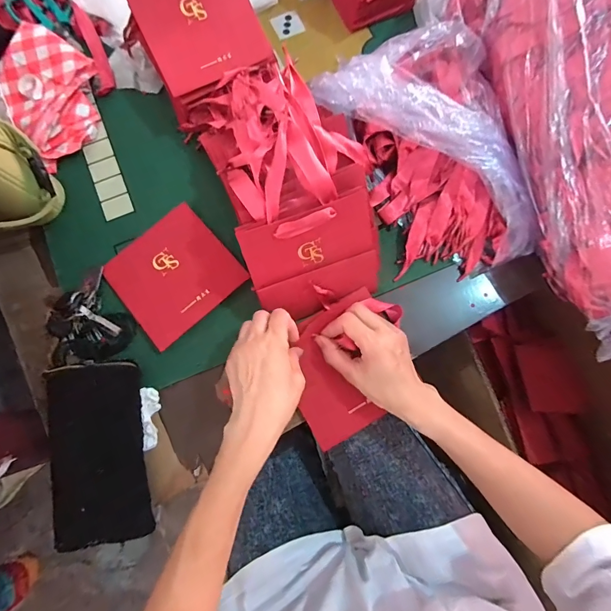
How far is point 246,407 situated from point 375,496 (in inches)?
8.95

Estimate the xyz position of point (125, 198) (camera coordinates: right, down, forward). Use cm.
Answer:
(-24.8, -14.7, 46.6)

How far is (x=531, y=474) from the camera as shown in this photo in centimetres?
38.4

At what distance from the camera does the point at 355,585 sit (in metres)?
0.420

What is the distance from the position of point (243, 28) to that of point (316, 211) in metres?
0.279

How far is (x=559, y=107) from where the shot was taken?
38.3cm

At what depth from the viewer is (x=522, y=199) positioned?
421 mm

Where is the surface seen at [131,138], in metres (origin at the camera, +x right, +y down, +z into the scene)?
(-0.250, -0.239, 0.484)

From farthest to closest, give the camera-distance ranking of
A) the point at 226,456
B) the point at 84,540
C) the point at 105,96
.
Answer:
the point at 105,96, the point at 84,540, the point at 226,456

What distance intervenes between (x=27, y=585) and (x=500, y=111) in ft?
3.969

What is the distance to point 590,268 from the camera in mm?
391

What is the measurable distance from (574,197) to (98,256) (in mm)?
551

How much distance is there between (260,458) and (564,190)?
15.78 inches

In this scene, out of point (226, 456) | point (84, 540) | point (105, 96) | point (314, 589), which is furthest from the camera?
point (105, 96)

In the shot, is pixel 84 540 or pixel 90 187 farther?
pixel 90 187

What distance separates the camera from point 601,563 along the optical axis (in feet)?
1.096

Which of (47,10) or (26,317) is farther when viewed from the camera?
(47,10)

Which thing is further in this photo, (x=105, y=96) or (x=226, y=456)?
(x=105, y=96)

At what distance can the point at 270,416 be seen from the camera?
0.324m

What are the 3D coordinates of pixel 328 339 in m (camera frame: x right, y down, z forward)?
(0.024, 0.037, 0.414)

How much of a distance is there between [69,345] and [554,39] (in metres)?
0.652

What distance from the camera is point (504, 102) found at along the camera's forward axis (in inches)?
16.77

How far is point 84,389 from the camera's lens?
39.5 centimetres
